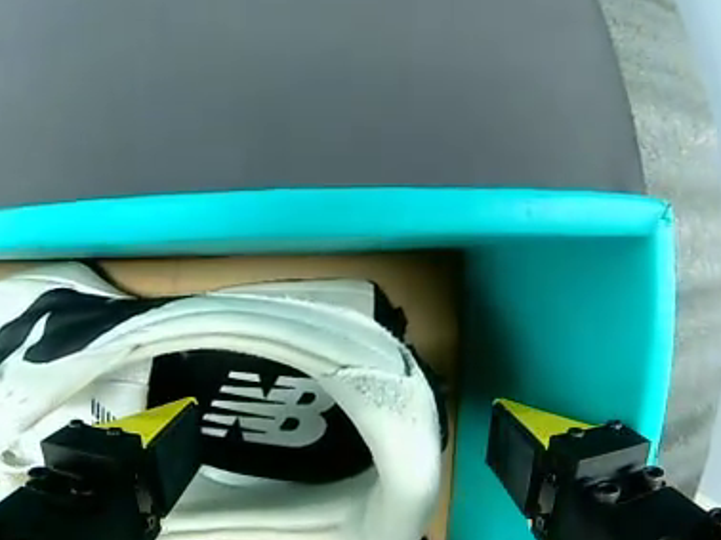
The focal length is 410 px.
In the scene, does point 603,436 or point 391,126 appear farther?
point 391,126

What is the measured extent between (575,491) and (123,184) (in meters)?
0.234

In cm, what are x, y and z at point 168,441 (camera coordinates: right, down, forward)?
(-4.5, 4.2, 8.3)

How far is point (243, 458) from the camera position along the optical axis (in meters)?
0.145

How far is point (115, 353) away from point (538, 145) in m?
0.229

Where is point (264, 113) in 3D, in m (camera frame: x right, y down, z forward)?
(-0.051, -0.083, 0.198)

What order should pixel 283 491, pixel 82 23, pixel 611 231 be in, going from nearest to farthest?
pixel 611 231
pixel 283 491
pixel 82 23

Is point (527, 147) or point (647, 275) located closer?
point (647, 275)

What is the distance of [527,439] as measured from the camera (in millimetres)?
85

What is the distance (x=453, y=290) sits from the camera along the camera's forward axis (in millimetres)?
203

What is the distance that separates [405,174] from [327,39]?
9.1 cm

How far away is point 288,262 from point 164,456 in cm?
12.5

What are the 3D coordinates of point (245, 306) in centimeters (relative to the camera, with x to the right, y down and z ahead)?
(-3.4, 1.1, 11.7)

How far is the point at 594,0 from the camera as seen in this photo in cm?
21.7

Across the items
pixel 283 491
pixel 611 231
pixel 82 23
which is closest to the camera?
pixel 611 231

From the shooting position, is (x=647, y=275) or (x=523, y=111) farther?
(x=523, y=111)

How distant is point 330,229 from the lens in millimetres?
65

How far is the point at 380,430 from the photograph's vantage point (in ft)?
0.294

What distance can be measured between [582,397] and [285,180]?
0.166m

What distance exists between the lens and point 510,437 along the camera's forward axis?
95mm

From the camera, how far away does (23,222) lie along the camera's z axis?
6.0 centimetres

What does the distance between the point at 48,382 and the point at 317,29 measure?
0.707ft

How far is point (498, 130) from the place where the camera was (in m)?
0.210
